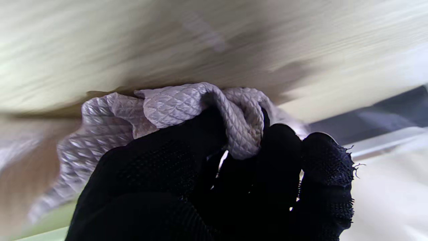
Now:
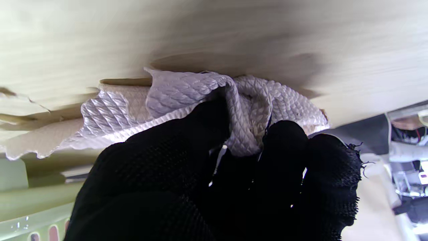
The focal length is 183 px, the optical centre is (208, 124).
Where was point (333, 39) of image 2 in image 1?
[397, 39]
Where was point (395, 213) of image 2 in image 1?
out of view
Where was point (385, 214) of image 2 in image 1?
out of view
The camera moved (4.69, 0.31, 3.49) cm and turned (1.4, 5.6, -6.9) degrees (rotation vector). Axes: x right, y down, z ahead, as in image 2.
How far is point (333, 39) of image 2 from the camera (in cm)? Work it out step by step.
Match in image 1: (397, 39)
Lens distortion: too large to triangulate
Estimated depth ≈ 7.3 cm
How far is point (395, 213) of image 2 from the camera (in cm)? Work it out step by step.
Match in image 1: out of view, so can't triangulate
Estimated depth ≈ 45.2 cm
